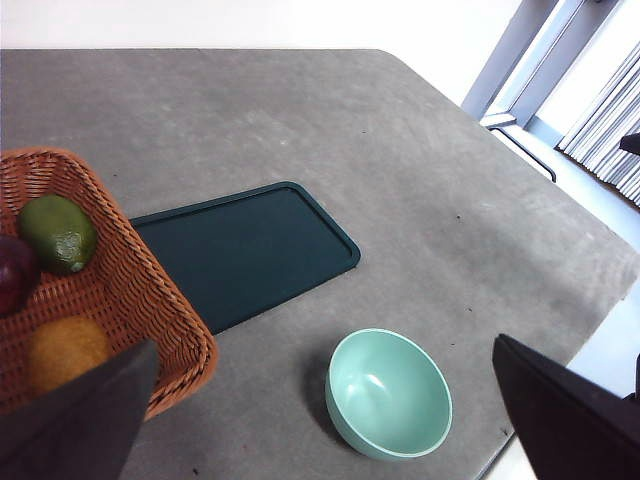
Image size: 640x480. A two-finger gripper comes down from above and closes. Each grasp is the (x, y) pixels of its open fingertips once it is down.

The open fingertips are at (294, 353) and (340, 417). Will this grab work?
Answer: No

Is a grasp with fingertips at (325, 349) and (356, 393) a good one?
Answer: Yes

